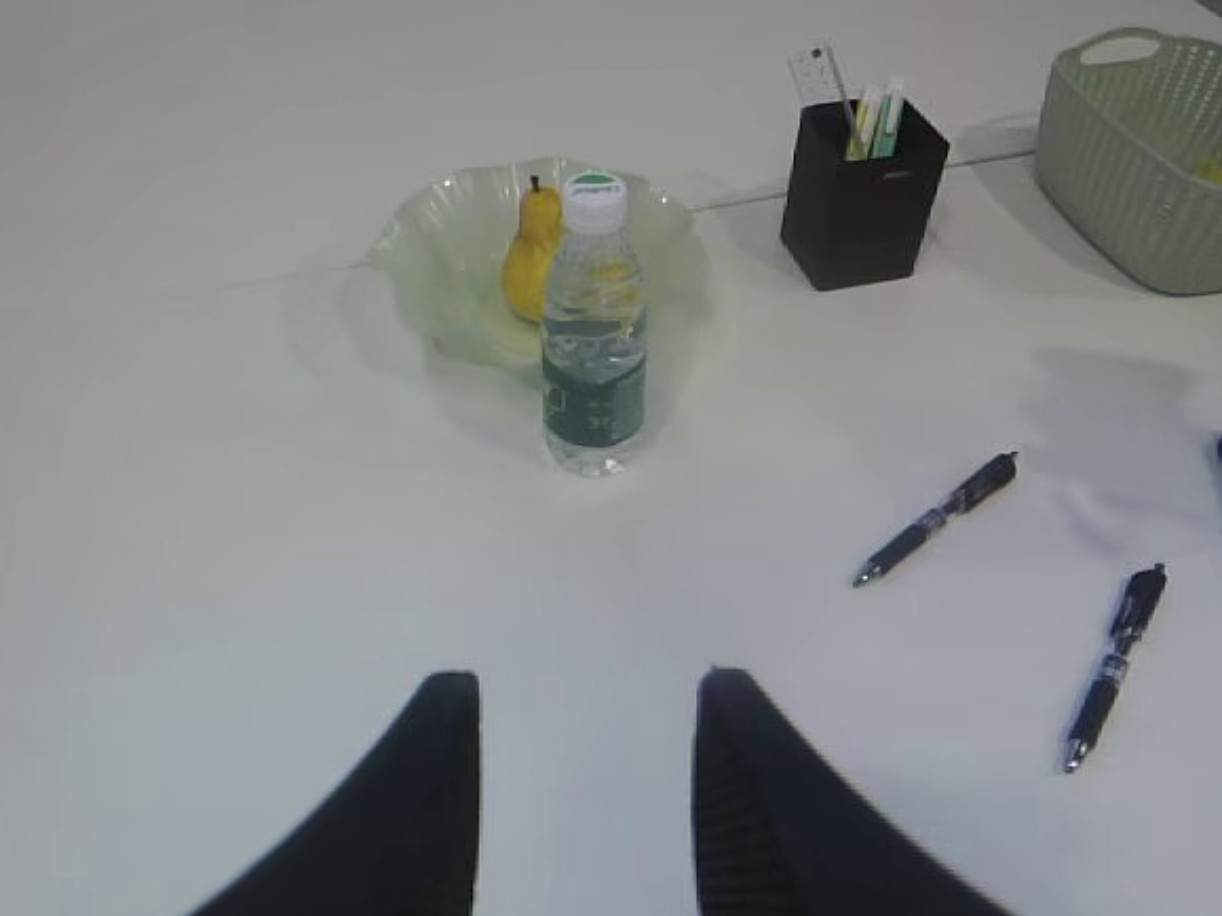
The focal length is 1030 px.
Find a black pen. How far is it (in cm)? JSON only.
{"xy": [995, 475], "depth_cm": 60.0}
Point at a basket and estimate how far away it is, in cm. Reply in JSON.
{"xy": [1163, 163], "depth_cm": 67.2}
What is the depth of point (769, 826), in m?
0.085
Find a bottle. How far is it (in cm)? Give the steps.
Position in the image: (596, 285)
Edges: (543, 323), (644, 323)
Apparent size = 644 - 543 = 101 px
Actual size ~ 5.4 cm
Distance from the camera = focal length * actual size / apparent size = 1030 * 5.4 / 101 = 55.1 cm
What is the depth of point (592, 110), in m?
0.912
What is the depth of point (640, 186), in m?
0.734
